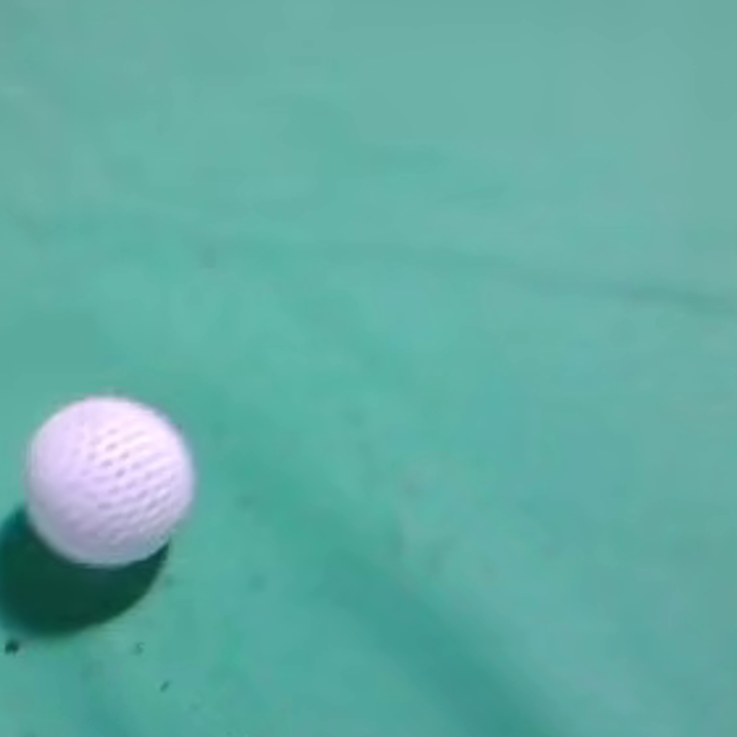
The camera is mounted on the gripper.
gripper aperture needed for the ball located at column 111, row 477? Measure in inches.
1.6 inches

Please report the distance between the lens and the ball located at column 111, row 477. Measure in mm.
287 millimetres

